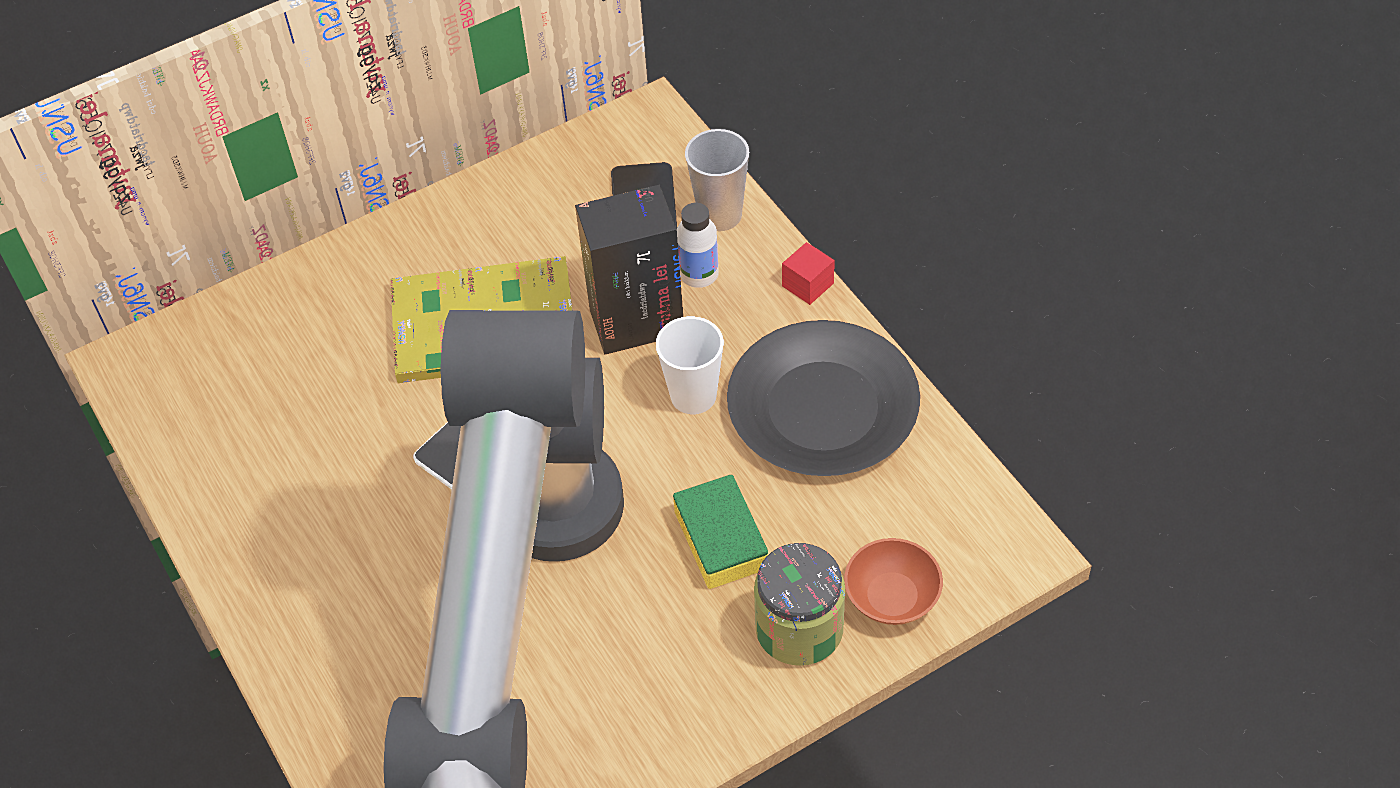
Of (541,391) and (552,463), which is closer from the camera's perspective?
(541,391)

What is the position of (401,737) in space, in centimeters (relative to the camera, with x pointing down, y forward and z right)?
(29.7, 164.4, -25.8)

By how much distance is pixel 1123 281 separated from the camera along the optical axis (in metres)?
3.098

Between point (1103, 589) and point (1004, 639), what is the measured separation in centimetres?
17.0

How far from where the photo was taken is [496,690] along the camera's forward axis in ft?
5.413

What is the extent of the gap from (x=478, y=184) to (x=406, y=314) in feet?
0.704

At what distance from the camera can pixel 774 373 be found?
79.42 inches

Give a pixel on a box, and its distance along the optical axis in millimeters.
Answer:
(630, 266), 1947 millimeters

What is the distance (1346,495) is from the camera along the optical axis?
2.838 meters

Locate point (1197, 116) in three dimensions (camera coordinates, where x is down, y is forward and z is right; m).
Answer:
(-0.483, 3.308, 0.866)

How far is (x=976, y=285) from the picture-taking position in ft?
10.189

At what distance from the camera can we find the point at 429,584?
1889mm

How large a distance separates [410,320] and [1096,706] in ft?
3.829

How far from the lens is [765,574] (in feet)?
5.798

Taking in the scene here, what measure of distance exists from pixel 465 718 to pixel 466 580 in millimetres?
122

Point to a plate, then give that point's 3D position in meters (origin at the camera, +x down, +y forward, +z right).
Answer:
(823,398), at (0.005, 1.999, 0.130)

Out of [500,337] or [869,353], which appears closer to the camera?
[500,337]

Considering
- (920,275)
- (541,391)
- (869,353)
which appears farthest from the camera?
(920,275)

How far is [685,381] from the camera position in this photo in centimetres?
194.0
